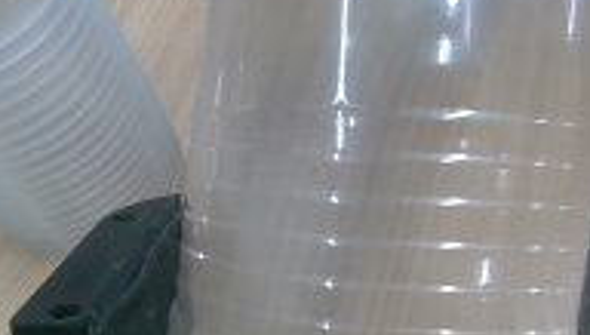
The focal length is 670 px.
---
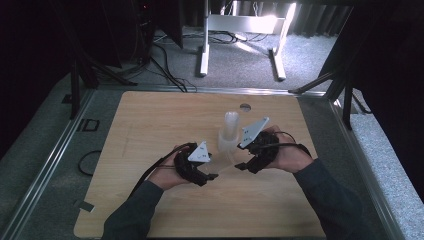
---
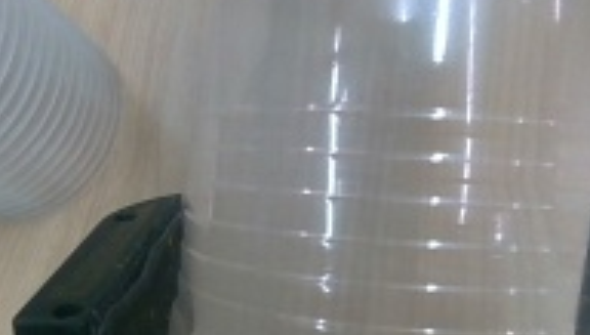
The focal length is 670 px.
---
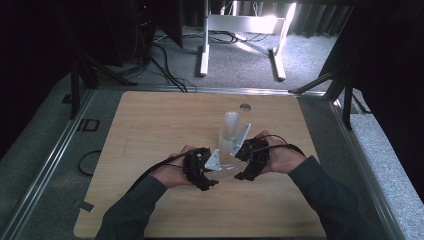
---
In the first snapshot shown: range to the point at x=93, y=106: 191mm.
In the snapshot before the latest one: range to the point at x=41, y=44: 189mm.
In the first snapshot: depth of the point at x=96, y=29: 188mm.
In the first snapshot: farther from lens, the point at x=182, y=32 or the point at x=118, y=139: The point at x=182, y=32.
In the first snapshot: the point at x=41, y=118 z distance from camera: 180mm.
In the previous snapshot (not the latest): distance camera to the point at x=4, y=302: 217mm.
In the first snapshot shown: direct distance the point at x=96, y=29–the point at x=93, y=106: 21mm.
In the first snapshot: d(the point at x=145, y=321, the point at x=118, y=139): 129mm.
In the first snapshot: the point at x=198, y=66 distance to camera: 276mm.
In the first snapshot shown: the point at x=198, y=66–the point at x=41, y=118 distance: 103mm.
